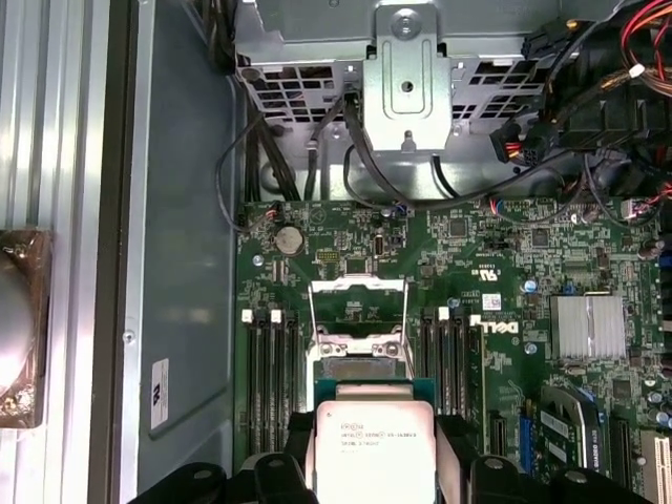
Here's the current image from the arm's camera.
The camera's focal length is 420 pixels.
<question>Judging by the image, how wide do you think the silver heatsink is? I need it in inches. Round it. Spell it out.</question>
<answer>Two inches</answer>
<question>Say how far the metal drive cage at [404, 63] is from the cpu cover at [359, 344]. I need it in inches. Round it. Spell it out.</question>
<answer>Seven inches</answer>
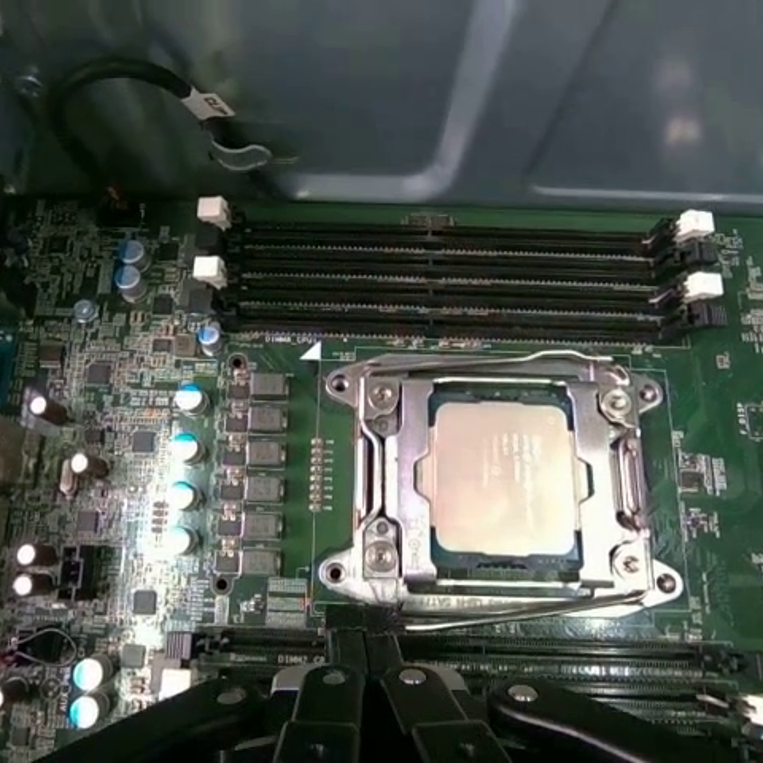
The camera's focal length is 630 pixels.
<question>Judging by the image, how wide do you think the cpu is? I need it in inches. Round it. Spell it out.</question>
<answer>Two inches</answer>
